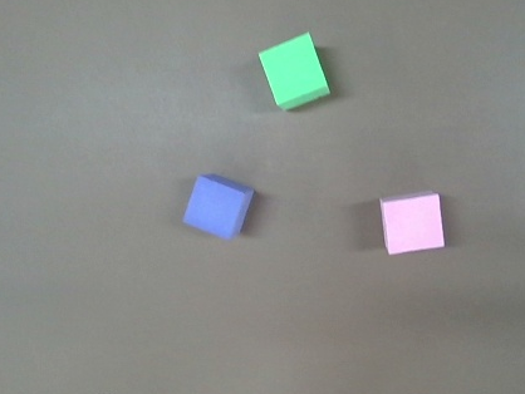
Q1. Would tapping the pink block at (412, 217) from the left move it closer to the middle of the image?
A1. no

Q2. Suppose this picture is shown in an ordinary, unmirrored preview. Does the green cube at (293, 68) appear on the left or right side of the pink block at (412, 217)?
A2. left

